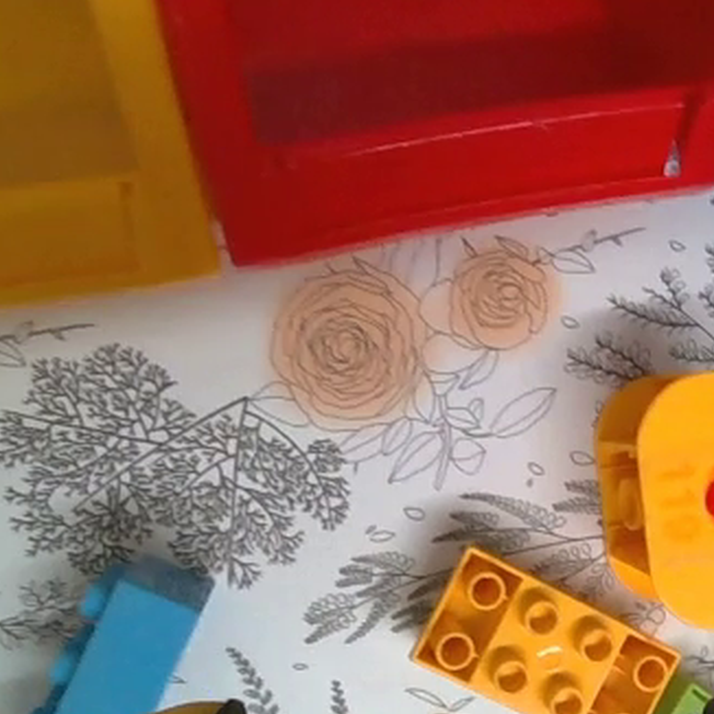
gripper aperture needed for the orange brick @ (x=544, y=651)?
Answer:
1.2 inches
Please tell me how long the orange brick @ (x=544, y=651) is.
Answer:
2.5 inches
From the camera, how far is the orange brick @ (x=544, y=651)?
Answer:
8.3 inches
